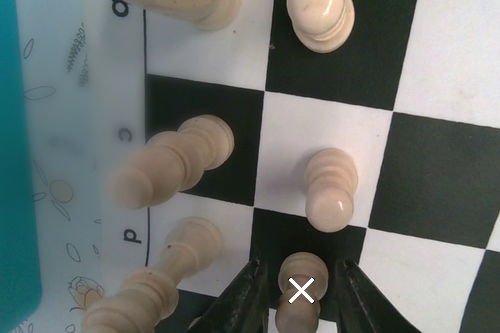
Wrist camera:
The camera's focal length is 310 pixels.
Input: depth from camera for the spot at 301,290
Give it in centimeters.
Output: 8.5 cm
